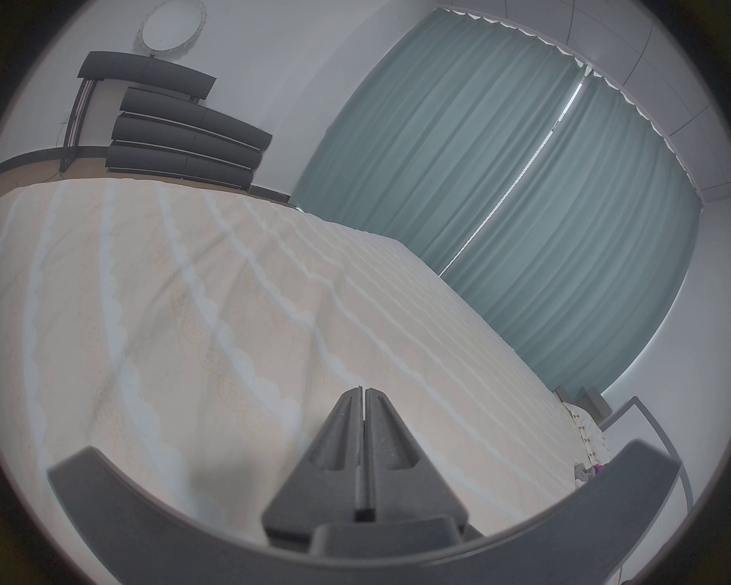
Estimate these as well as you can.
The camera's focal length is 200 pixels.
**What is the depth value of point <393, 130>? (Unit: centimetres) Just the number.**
130.9

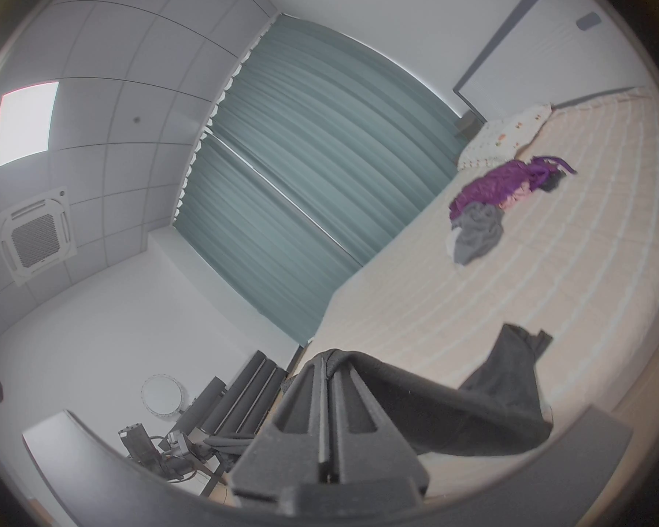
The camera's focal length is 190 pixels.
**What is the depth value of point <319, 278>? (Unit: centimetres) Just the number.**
218.5

